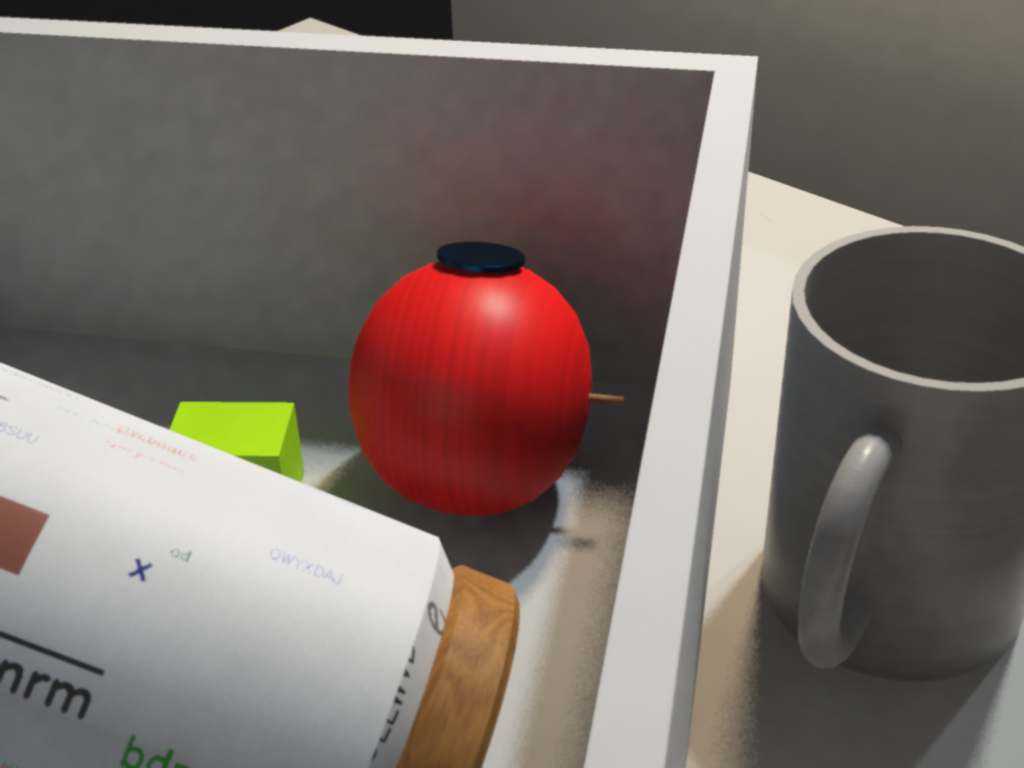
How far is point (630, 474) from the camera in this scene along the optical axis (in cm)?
44.1

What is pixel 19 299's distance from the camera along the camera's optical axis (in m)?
0.51

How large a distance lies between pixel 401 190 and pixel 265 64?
0.06 meters

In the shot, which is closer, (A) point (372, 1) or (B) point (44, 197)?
(B) point (44, 197)

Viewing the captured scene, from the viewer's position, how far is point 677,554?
0.798 feet

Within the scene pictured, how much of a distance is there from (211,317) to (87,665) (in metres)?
0.27

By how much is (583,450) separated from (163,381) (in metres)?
0.15

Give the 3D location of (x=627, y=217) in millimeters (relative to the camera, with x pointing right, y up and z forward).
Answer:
(37, 53, 440)

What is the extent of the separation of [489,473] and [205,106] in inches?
6.23

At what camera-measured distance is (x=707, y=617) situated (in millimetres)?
394

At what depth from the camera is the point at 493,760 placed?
352mm

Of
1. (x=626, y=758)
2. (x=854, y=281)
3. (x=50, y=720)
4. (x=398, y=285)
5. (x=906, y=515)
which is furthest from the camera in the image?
(x=398, y=285)

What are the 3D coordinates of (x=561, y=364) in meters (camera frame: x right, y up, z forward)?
(0.014, 0.005, 0.390)

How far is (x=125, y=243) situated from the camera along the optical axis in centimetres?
48.5

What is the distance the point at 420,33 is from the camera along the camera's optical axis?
2592 millimetres

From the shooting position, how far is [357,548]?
0.873 feet

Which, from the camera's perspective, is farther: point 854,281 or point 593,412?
point 593,412
